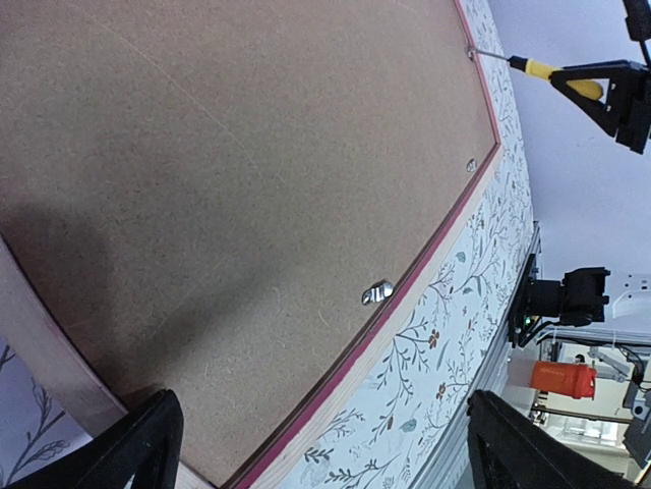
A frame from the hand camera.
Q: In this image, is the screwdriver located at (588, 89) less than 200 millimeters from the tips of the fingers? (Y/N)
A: N
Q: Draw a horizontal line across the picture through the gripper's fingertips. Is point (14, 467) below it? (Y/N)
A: Y
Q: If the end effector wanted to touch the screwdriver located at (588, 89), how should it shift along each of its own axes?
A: 246 millimeters to the right, 112 millimeters up, 211 millimeters forward
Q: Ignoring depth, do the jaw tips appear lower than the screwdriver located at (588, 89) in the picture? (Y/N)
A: Y
